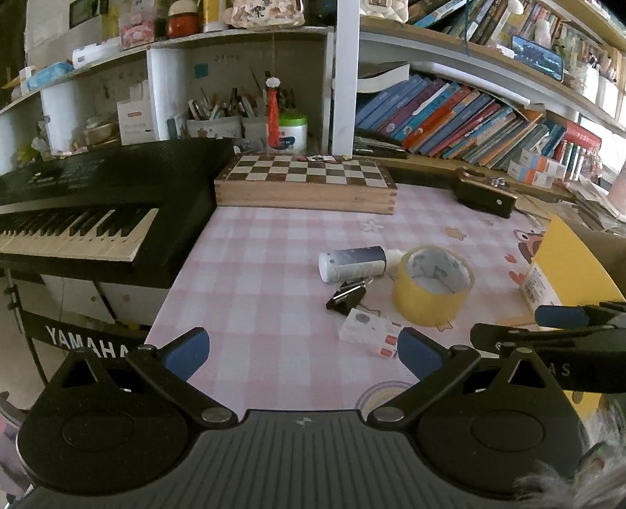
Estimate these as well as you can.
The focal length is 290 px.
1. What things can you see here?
Keyboard, chessboard box, tape roll, bottle, binder clip, books, shelves, tablecloth, gripper.
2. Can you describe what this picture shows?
A robot gripper faces a table with a pink checked cloth, holding a roll of tape, a small bottle and a chessboard box, with a keyboard to the left and shelves of books behind.
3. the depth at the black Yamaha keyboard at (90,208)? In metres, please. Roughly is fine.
0.42
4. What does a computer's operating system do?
It manages the computer's hardware and lets other programs run on it.
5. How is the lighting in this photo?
The light is soft and fairly even, with the table clearly lit and some darker areas around the shelves.
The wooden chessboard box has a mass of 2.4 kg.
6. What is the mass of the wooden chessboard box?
The wooden chessboard box has a mass of 2.4 kg.
